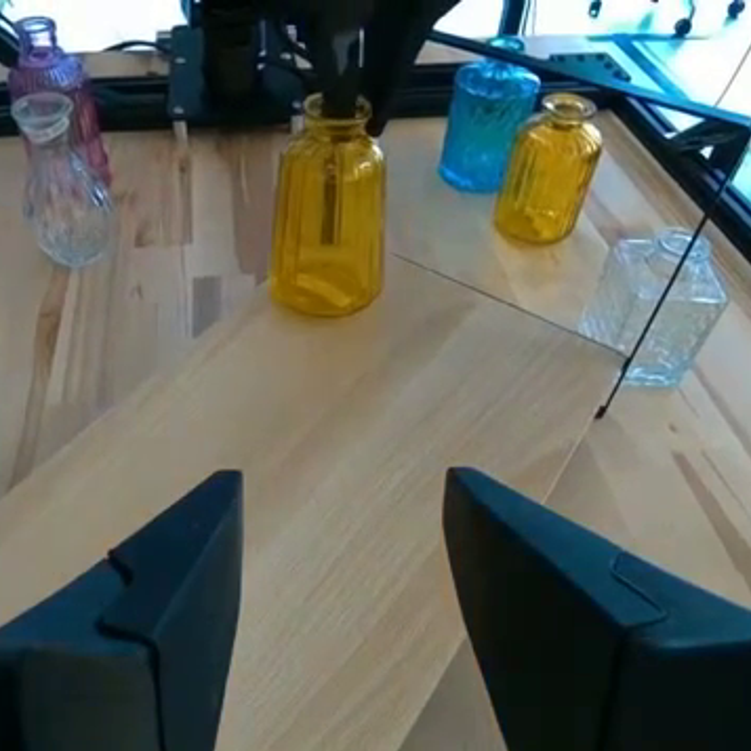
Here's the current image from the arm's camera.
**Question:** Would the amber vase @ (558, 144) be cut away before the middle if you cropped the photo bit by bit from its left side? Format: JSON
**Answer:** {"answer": "no"}

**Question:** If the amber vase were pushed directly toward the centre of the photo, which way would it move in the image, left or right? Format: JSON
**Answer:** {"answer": "left"}

